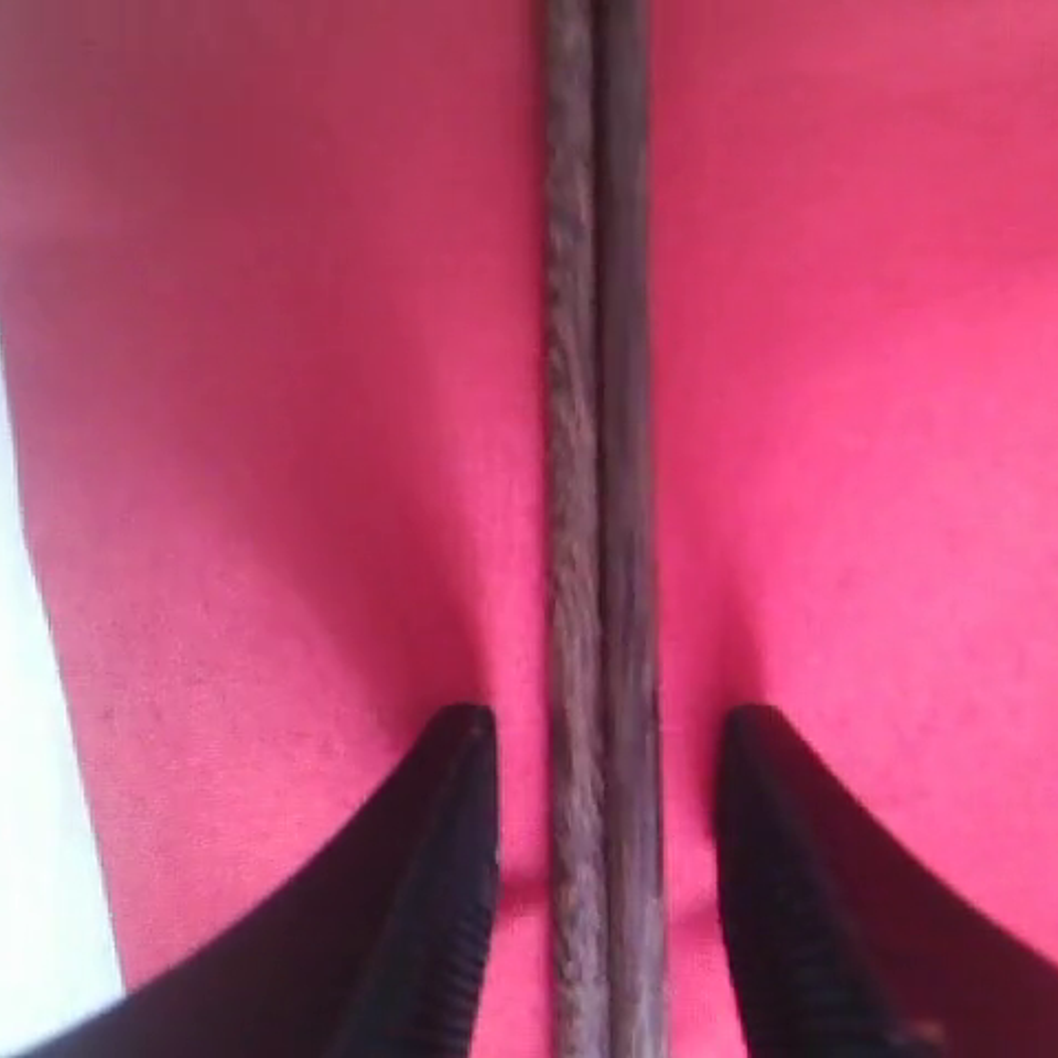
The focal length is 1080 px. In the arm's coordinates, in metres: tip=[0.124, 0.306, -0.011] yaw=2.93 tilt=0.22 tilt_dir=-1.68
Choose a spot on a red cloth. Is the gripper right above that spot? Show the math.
Red cloth: at (986, 252)
Where the gripper would land: (601, 762)
Error right in the picture ≈ 0.042 m
Error up in the picture ≈ 0.058 m
Picture right, in the arm's axes = (cos(yaw), sin(yaw)) = (cos(2.93), sin(2.93)) = (-0.978, 0.210)
Picture up, in the arm's axes = (-sin(yaw), cos(yaw)) = (-0.210, -0.978)
Move = error right * picture right + error up * picture up = 0.042 * (-0.978, 0.210) + 0.058 * (-0.210, -0.978) = (-0.053, -0.048) m
Target = tip + move = (0.124, 0.306) + (-0.053, -0.048) = (0.071, 0.258) m
Distance to move = sqrt((-0.053)^2 + (-0.048)^2) = 0.072 m
Lined up (within 0.02 m)? 0.072 >= 0.02, so no
